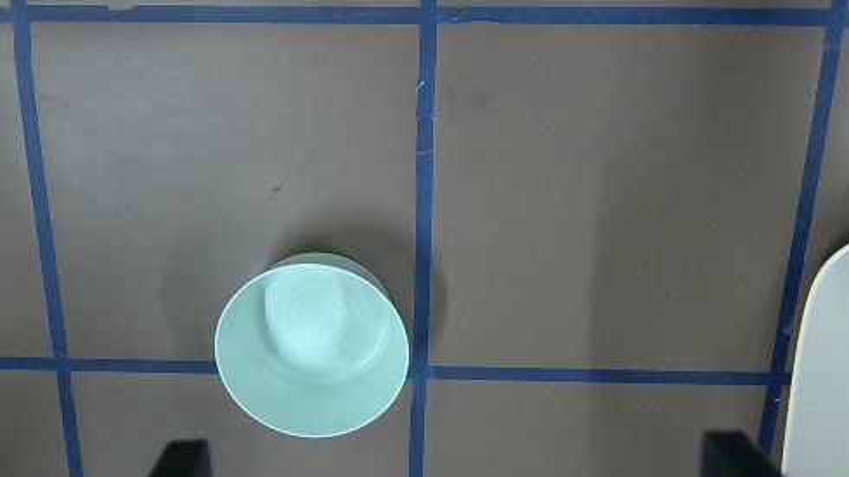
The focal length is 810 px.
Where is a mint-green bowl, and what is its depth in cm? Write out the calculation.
Position in the image: (312, 352)
Edge pixels: (232, 395), (390, 305)
Apparent size = sqrt((390 - 232)^2 + (395 - 305)^2) = 182 px
Actual size: about 11.3 cm
Distance = focal length * actual size / apparent size = 810 * 11.3 / 182 = 50.3 cm
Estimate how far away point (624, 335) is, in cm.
52.6
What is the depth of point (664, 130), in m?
0.484
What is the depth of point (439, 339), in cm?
53.2
